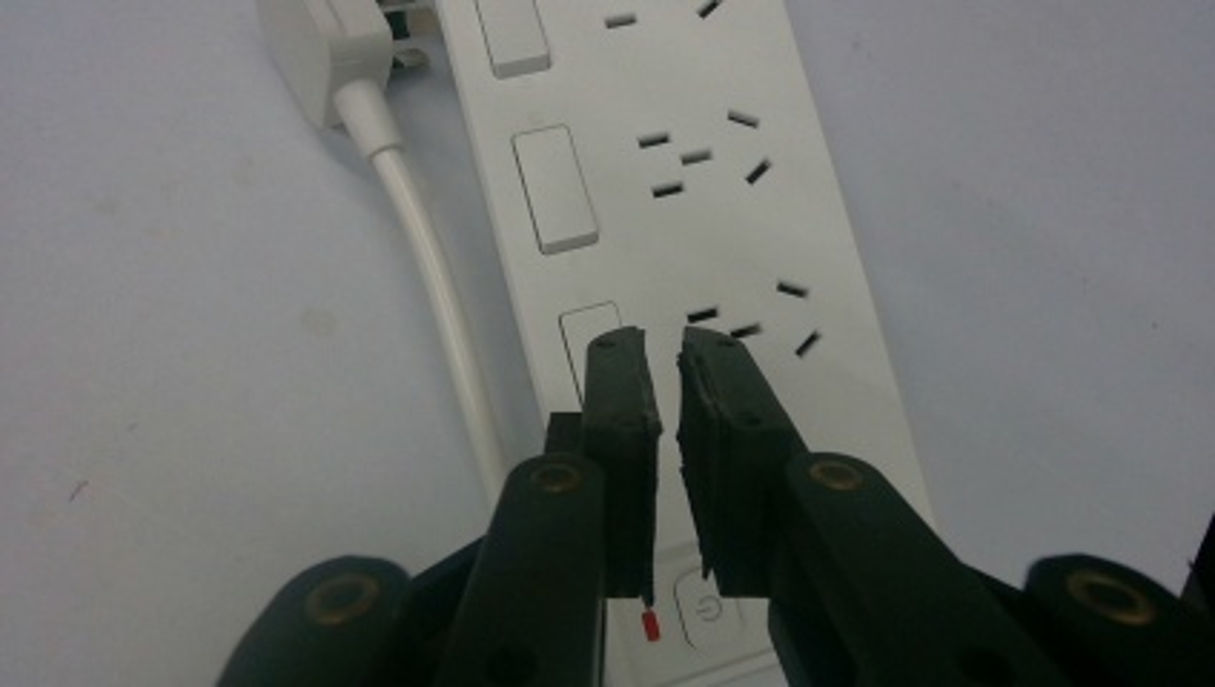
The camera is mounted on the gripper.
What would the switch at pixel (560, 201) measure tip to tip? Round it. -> 3 centimetres
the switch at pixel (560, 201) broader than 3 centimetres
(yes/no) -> No
